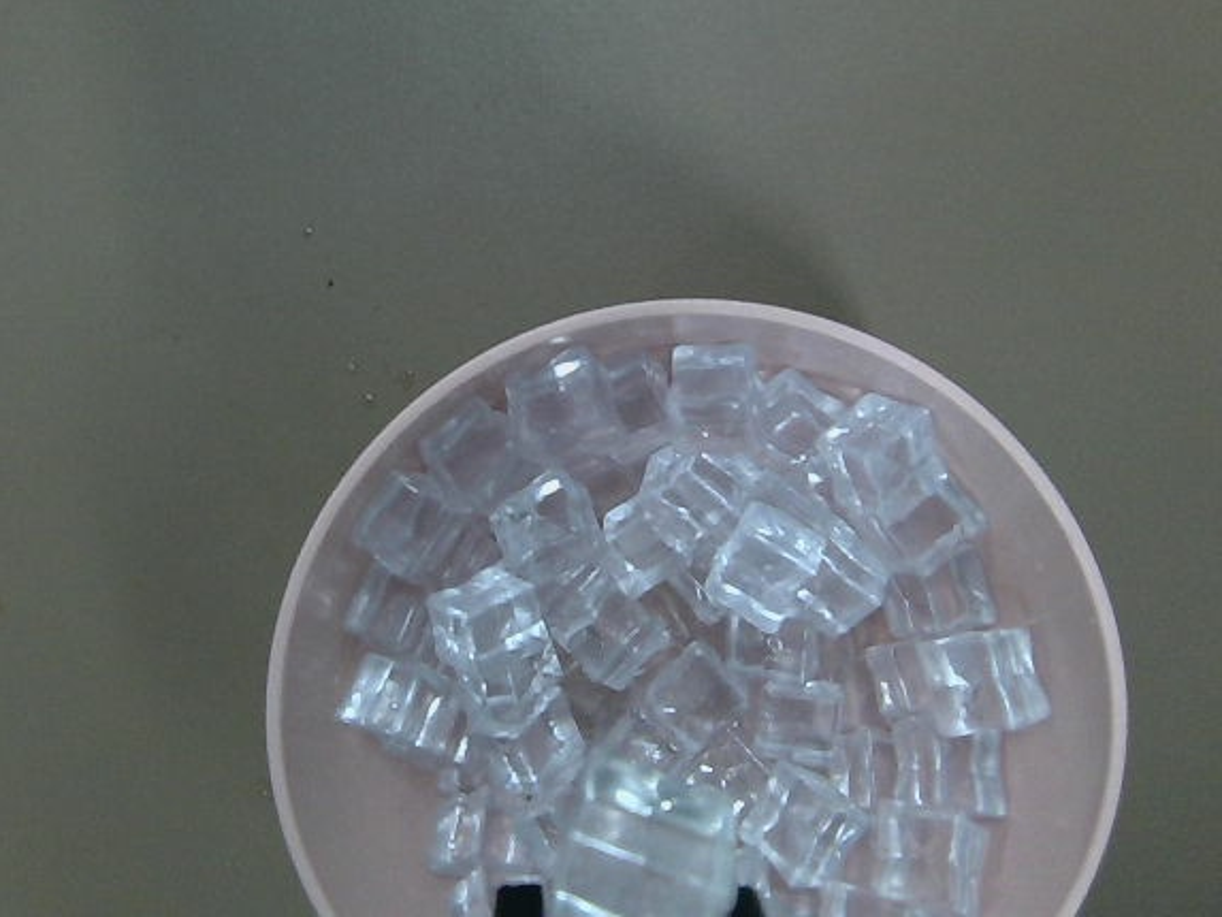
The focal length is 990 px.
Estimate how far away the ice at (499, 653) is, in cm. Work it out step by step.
Real size ≈ 4.4 cm
Edge pixels: (468, 583), (529, 722)
Size in the image = sqrt((529 - 468)^2 + (722 - 583)^2) = 152 px
Depth = focal length * real size / size in the image = 990 * 4.4 / 152 = 28.7 cm
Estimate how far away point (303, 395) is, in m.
0.326
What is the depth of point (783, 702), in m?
0.282
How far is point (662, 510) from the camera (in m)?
0.272
